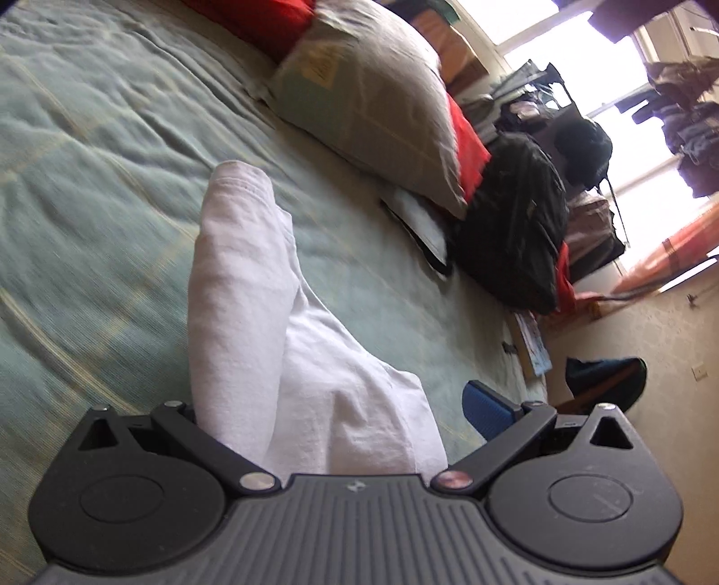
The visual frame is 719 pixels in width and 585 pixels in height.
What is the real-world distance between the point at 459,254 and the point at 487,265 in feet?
0.229

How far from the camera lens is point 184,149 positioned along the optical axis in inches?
11.32

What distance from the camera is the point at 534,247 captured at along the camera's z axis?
2.078ft

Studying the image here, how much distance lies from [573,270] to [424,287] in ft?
6.201

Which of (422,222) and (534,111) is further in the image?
(534,111)

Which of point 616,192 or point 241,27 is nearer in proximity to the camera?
point 241,27

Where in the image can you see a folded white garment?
[251,287]

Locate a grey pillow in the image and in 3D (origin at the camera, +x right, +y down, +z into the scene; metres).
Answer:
[382, 104], at (0.045, -0.338, 0.499)

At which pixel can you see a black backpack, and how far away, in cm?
(512, 221), 61.5 cm

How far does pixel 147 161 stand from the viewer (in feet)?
0.813

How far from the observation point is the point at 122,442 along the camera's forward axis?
0.066 meters

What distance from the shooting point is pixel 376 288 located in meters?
0.441

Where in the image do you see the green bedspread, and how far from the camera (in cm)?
[89,147], 19.9 cm

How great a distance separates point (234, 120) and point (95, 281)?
0.286 meters

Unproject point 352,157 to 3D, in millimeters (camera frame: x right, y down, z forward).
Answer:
(-4, -246, 531)

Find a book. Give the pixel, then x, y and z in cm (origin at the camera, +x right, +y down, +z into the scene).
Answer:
[533, 342], at (53.3, 11.7, 90.0)

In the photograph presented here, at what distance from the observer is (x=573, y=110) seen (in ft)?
4.306

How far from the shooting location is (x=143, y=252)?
22.0 centimetres

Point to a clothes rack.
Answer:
(684, 111)

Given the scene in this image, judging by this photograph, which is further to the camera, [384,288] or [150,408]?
[384,288]

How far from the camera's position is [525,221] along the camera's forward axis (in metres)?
0.614

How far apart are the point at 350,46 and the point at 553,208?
0.580m

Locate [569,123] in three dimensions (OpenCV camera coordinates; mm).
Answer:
(1169, -984, 1357)
